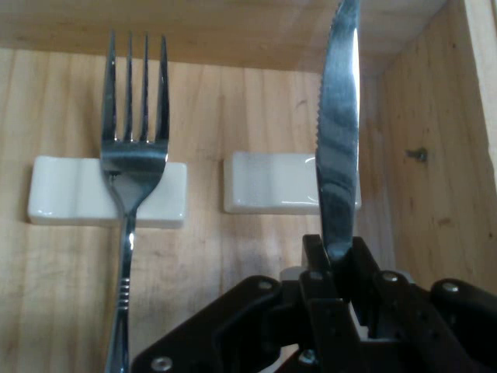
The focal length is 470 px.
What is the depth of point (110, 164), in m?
0.23
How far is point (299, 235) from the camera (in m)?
0.27
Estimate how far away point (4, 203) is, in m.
0.25
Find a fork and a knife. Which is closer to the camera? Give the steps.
Fork: pixel (133, 179), depth: about 23.7 cm
Knife: pixel (340, 148), depth: about 16.3 cm
Depths: 16.3 < 23.7
Closer to the camera: knife
